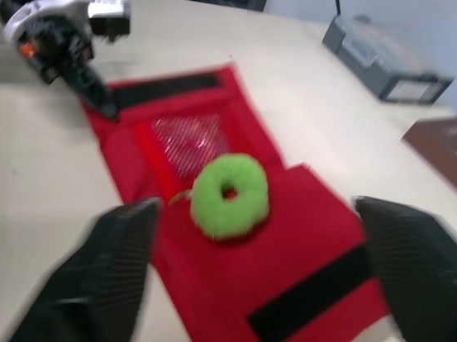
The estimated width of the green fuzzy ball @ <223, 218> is 60 millimetres.
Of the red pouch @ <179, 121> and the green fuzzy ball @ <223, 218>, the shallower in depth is the green fuzzy ball.
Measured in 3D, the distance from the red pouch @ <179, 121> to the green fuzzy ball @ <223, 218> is 144 millimetres.
